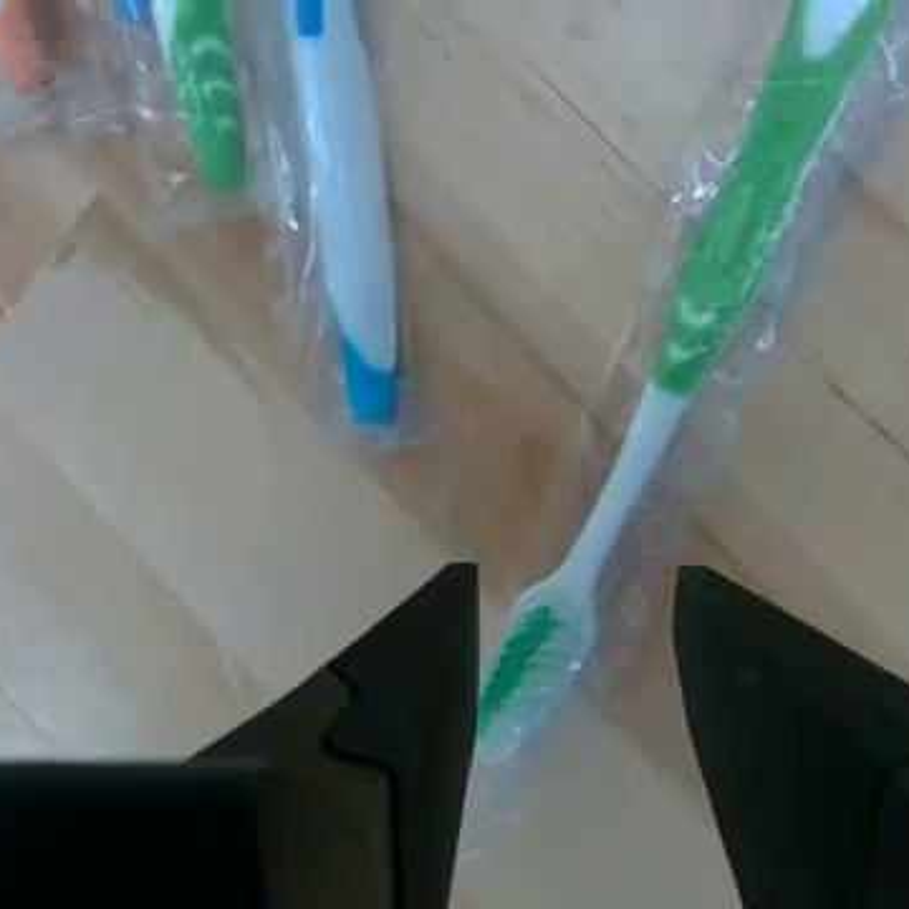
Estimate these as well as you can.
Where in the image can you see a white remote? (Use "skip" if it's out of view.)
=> skip
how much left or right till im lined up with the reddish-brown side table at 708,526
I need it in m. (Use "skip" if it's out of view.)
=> skip
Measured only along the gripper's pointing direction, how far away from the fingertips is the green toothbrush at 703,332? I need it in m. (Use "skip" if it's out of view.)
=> The green toothbrush at 703,332 is 0.024 meters ahead.
